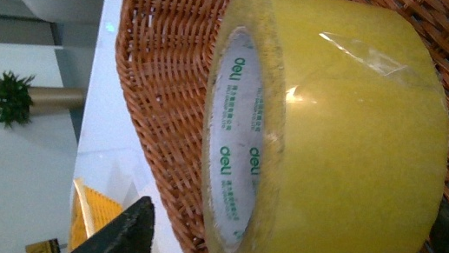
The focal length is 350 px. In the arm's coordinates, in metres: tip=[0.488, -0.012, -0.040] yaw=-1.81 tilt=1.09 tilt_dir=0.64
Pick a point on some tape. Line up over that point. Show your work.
Tape: at (332, 153)
Where the gripper would land: (289, 207)
Offset right in the picture ~ 0.021 m
Offset up in the picture ~ 0.016 m
Picture right, in the arm's axes = (cos(yaw), sin(yaw)) = (cos(-1.81), sin(-1.81)) = (-0.237, -0.972)
Picture up, in the arm's axes = (-sin(yaw), cos(yaw)) = (0.972, -0.237)
Move = offset right * picture right + offset up * picture up = 0.021 * (-0.237, -0.972) + 0.016 * (0.972, -0.237) = (0.011, -0.024) m
New position = tip + move = (0.488, -0.012) + (0.011, -0.024) = (0.499, -0.036) m
Length of the move = sqrt(0.011**2 + (-0.024)**2) = 0.026 m
Lined up to begin with (within 0.02 m)? 0.026 >= 0.02, so no
